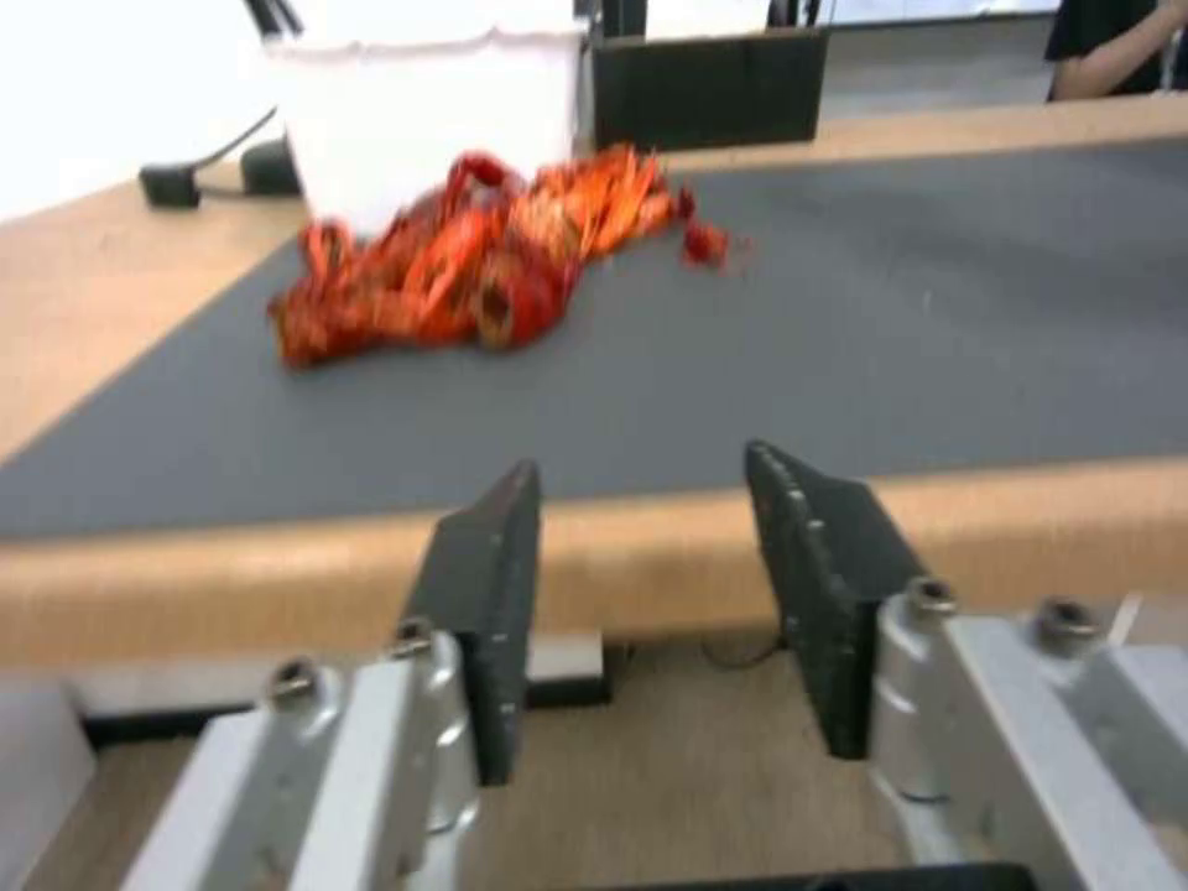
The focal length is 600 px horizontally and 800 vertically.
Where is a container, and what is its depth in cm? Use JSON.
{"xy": [381, 115], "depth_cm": 33.8}
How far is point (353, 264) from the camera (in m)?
0.253
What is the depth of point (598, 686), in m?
1.102
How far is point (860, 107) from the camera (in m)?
2.703
